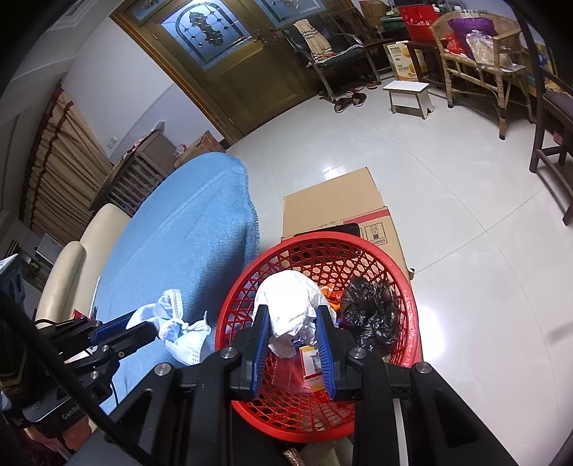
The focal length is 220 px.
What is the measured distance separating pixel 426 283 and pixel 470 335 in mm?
251

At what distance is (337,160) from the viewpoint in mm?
1256

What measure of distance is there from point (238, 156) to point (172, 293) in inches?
88.53

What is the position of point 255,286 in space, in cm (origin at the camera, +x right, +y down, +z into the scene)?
(-4.8, 4.8, 30.3)

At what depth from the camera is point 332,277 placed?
1.042 feet

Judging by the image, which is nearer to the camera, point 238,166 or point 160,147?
point 238,166

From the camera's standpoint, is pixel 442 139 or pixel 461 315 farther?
pixel 442 139

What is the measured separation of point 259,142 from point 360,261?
216.0 centimetres

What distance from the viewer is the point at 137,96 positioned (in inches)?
62.42

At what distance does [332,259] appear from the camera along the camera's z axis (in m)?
0.288

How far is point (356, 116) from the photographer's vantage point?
56.38 inches

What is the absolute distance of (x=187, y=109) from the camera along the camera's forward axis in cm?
194.4

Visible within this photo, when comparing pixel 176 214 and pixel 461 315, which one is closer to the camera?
pixel 176 214

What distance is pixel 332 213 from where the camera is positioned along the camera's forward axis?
1.476 feet

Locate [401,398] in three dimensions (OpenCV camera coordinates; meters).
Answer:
(0.041, 0.053, 0.059)

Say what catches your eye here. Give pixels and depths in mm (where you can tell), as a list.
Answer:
- crumpled white tissue [290,305]: 121 mm
- cream chair [64,272]
- flattened cardboard box [332,208]: 457 mm
- black bag [369,312]: 227 mm
- red mesh basket [286,258]
- blue-covered table [186,229]: 365 mm

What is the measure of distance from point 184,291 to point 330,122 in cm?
178.0

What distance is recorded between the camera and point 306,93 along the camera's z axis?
6.988 feet
